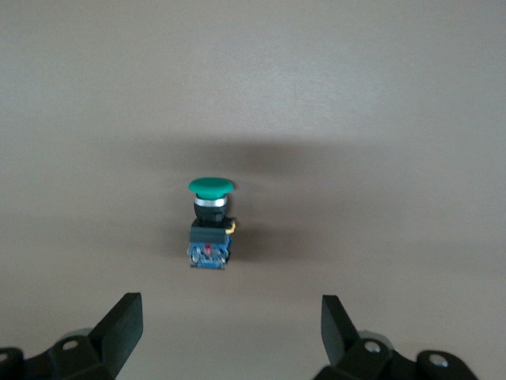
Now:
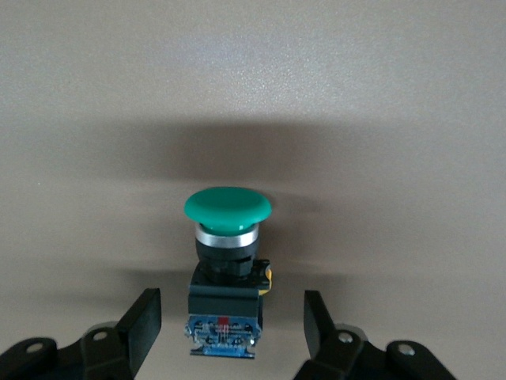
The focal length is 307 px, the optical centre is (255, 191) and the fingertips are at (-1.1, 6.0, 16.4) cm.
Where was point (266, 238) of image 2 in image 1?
[233, 205]
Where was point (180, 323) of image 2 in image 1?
[184, 252]
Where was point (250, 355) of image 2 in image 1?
[222, 267]
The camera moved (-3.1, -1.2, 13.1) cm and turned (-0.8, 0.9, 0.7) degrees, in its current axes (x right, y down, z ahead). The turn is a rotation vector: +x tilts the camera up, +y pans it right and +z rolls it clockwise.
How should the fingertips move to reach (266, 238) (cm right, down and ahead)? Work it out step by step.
In image 1: (233, 205)
Lens distortion: small
Without the rotation = (233, 205) rotated by (0.8, -0.9, -0.7) degrees = (228, 201)
Disparity in x = 228 - 266 = -38 px
Pixels from centre = 228 - 255 = -27 px
Depth = (focal length · move right - pixels from centre · move ahead) / disparity = (307 · (-3.1) - (-27) · 13.1) / (-38) = (-951.7 - (-353.7)) / (-38) = -598 / (-38) = 15.7 cm
Right of the camera = (x - centre x) · depth / focal length = (266 - 255) · 15.7 / 307 = 0.6 cm
Down from the camera = (y - centre y) · depth / focal length = (238 - 191) · 15.7 / 307 = 2.4 cm
Offset = (right, down, depth) - fingertips = (0.6, 2.4, 15.7) - (-1.1, 6.0, 16.4) = (1.7, -3.6, -0.7) cm
Between the fingers? no
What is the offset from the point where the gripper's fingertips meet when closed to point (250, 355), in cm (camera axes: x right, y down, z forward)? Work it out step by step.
In image 1: (222, 267)
Lens distortion: small
Without the rotation = (222, 267) rotated by (0.8, -0.9, -0.7) degrees = (218, 263)
Disparity in y = 263 - 355 = -92 px
Pixels from centre = 263 - 191 = 72 px
Depth = (focal length · move down - pixels from centre · move ahead) / disparity = (307 · (-1.2) - 72 · 13.1) / (-92) = (-368.4 - 943.2) / (-92) = -1311.6 / (-92) = 14.3 cm
Right of the camera = (x - centre x) · depth / focal length = (250 - 255) · 14.3 / 307 = -0.2 cm
Down from the camera = (y - centre y) · depth / focal length = (355 - 191) · 14.3 / 307 = 7.6 cm
Offset = (right, down, depth) - fingertips = (-0.2, 7.6, 14.3) - (-1.1, 6.0, 16.4) = (0.9, 1.6, -2.1) cm
Between the fingers? maybe
